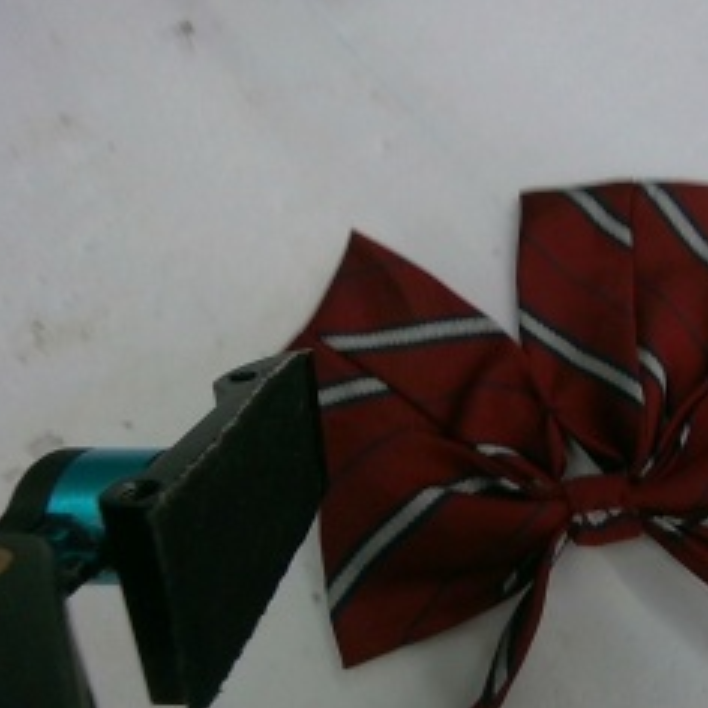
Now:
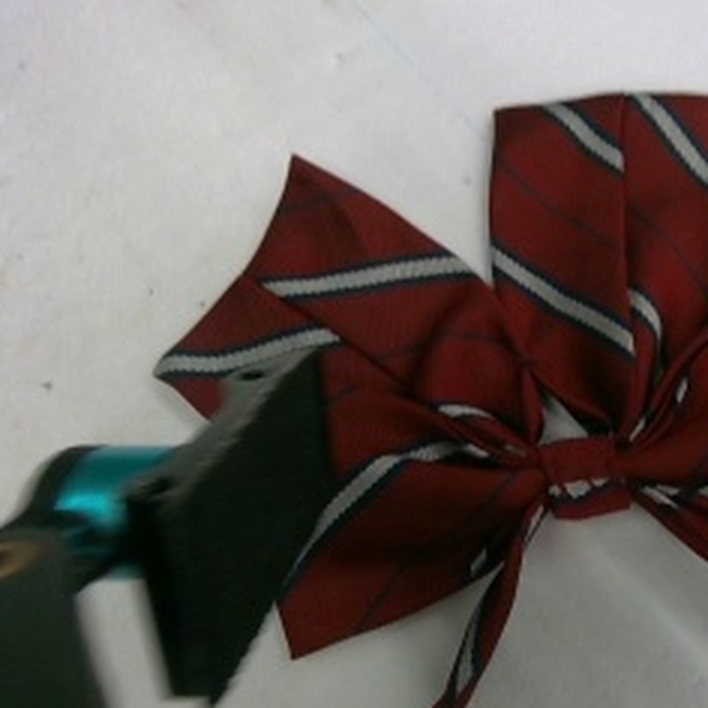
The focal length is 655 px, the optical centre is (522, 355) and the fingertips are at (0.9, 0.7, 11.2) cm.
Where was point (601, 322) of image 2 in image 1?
[614, 375]
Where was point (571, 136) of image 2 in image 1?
[587, 216]
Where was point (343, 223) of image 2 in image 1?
[392, 288]
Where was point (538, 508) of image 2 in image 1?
[562, 534]
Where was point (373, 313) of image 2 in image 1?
[417, 365]
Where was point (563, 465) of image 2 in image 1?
[583, 497]
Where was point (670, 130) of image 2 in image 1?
[672, 212]
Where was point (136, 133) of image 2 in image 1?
[209, 207]
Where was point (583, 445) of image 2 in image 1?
[600, 481]
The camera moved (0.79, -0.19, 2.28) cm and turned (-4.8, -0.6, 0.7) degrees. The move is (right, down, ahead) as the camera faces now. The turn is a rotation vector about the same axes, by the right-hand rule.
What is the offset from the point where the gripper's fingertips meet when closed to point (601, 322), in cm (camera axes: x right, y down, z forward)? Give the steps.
Match in image 1: (614, 375)
Lens distortion: small
With the camera's turn undone = (614, 375) rotated by (4.8, 0.6, -0.7) degrees = (621, 319)
Shift in x = 621 - 601 = 20 px
Pixels from centre = 621 - 522 = 99 px
Depth = (focal length · move right - pixels from centre · move ahead) / shift = (655 · 0.79 - 99 · 2.28) / 20 = (517.45 - 225.72) / 20 = 291.73 / 20 = 14.6 cm
Right of the camera = (x - centre x) · depth / focal length = (601 - 522) · 14.6 / 655 = 1.8 cm
Down from the camera = (y - centre y) · depth / focal length = (322 - 355) · 14.6 / 655 = -0.7 cm
From the fingertips = (right, down, depth) - fingertips = (1.8, -0.7, 14.6) - (0.9, 0.7, 11.2) = (0.9, -1.4, 3.4) cm
Between the fingers? no
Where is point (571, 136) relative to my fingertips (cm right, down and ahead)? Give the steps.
Match in image 1: (587, 216)
Lens distortion: small
With the camera's turn undone = (587, 216) rotated by (4.8, 0.6, -0.7) degrees = (593, 156)
Shift in x = 593 - 571 = 22 px
Pixels from centre = 593 - 522 = 71 px
Depth = (focal length · move right - pixels from centre · move ahead) / shift = (655 · 0.79 - 71 · 2.28) / 22 = (517.45 - 161.88) / 22 = 355.57 / 22 = 16.2 cm
Right of the camera = (x - centre x) · depth / focal length = (571 - 522) · 16.2 / 655 = 1.2 cm
Down from the camera = (y - centre y) · depth / focal length = (136 - 355) · 16.2 / 655 = -5.4 cm
From the fingertips = (right, down, depth) - fingertips = (1.2, -5.4, 16.2) - (0.9, 0.7, 11.2) = (0.3, -6.1, 5.0) cm
Between the fingers? no
